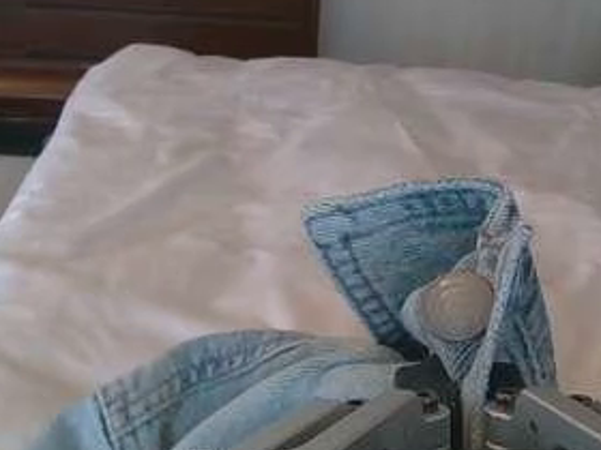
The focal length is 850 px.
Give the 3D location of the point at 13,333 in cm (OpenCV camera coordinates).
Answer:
(-19.1, 7.2, 60.3)

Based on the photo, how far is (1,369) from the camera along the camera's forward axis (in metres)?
0.563

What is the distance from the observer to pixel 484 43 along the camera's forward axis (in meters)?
3.636

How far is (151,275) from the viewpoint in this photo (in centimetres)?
70.2

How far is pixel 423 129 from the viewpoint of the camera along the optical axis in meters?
1.199

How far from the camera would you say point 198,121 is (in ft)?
3.839

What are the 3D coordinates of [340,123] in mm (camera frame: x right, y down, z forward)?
(57, -142, 1177)

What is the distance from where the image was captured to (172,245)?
2.538 ft

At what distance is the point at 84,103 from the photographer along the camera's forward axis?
3.969ft

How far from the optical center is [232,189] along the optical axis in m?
0.947

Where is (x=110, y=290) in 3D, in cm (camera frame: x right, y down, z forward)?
(-14.1, 4.9, 66.7)

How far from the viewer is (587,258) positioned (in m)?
0.774
